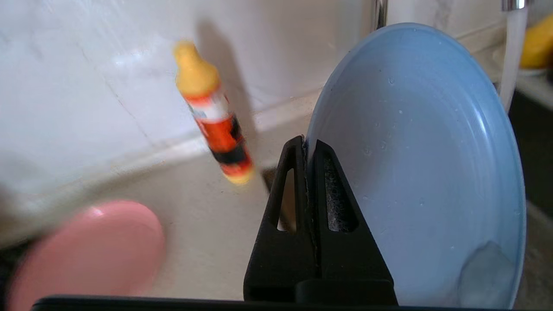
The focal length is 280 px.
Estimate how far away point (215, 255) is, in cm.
40.9
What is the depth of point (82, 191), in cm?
55.5
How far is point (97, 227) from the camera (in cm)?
47.8
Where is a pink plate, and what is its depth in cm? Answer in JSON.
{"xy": [86, 250], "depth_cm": 44.6}
